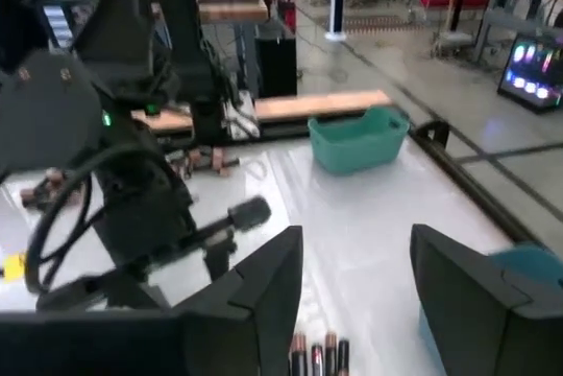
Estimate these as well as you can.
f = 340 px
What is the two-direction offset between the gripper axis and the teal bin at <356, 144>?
right 33 mm; down 64 mm
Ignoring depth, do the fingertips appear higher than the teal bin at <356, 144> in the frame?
nope
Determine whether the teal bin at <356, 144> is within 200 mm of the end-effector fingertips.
nope
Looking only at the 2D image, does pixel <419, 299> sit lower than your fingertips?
yep
